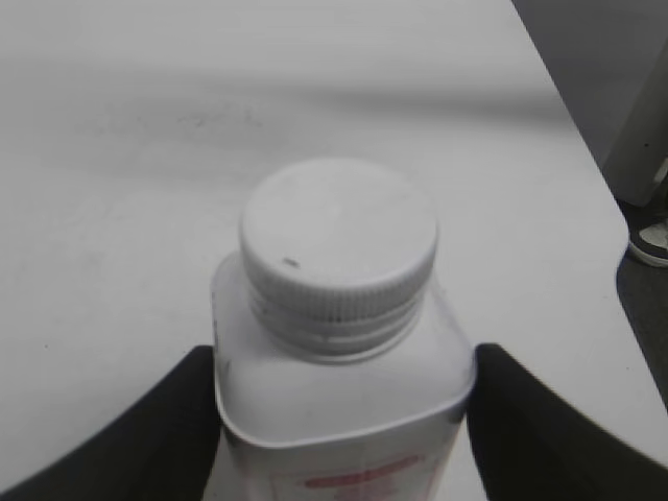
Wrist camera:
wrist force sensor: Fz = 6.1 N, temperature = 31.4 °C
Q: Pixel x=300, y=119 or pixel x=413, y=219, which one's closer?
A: pixel x=413, y=219
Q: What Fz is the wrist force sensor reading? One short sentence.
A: The wrist force sensor reads an Fz of 6.1 N.
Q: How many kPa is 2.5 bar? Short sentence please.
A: 2.5 bar is 250 kPa.
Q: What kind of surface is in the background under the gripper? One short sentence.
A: It's a smooth, pale tabletop with a rounded corner.
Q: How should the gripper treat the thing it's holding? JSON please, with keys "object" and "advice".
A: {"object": "bottle", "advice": "grip the sides just firmly enough not to slip, keep it upright, and avoid squeezing hard in case it deforms"}
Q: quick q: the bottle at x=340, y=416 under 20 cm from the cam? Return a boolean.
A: true
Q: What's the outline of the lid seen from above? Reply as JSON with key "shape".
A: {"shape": "round"}
